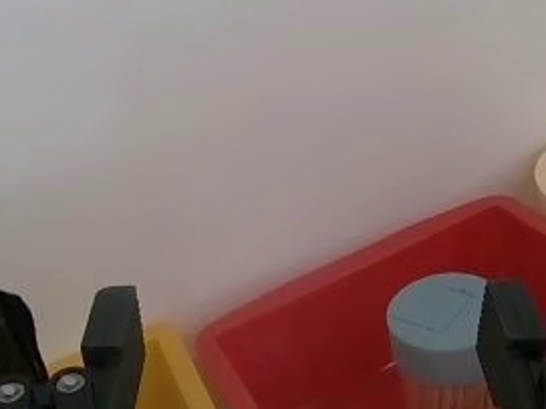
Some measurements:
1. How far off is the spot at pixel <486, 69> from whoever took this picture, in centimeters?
41.1
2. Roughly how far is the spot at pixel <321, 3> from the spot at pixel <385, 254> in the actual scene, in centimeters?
12.8
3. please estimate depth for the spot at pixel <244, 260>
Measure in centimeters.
39.2
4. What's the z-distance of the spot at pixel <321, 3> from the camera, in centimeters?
36.2
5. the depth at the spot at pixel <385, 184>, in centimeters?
41.1
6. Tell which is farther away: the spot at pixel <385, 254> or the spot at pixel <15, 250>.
spot at pixel <385, 254>
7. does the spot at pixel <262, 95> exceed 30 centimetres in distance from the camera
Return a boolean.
true
